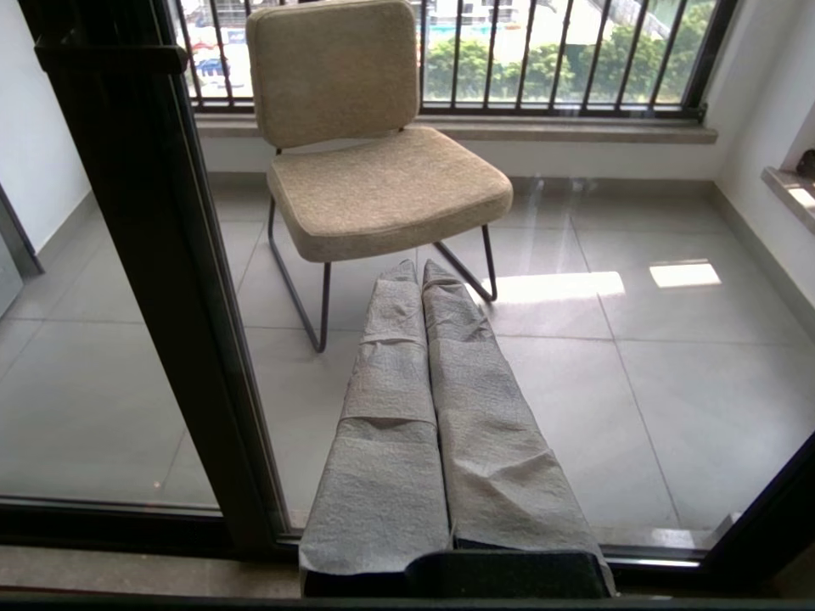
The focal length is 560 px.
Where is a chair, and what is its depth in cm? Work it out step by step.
Pixel: (379, 179)
Edge pixels: (268, 182), (475, 154)
Size in the image = √((475 - 268)² + (182 - 154)²) = 209 px
Real size ≈ 60.3 cm
Depth = focal length · real size / size in the image = 560 · 60.3 / 209 = 161.6 cm
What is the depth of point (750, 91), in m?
1.851
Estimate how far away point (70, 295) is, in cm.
177.1
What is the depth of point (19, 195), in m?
1.728
